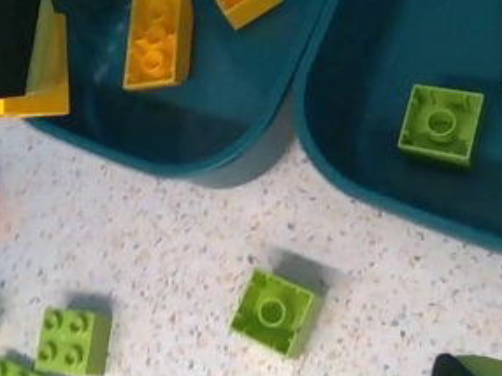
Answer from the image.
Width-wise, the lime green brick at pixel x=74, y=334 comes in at 3.6 cm.
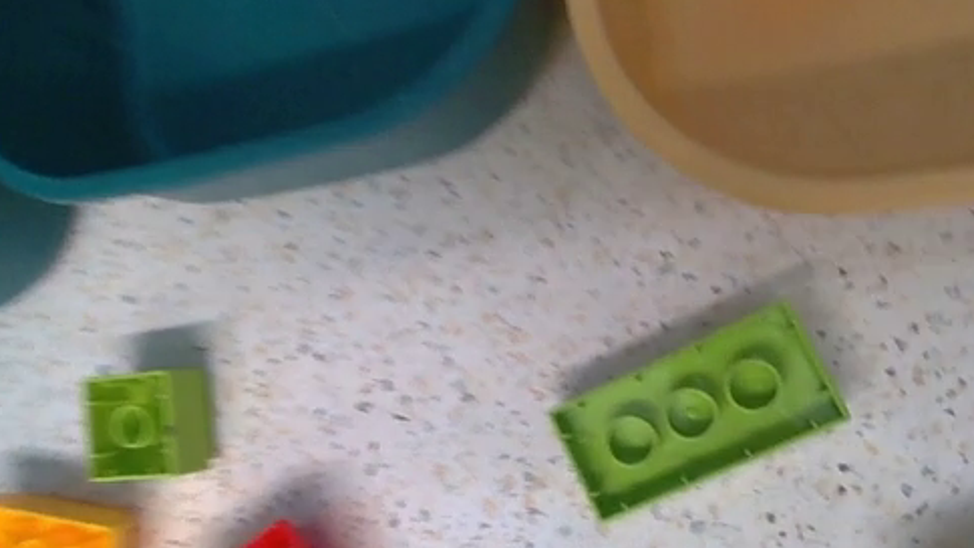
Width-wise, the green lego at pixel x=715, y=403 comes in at 2.9 cm.
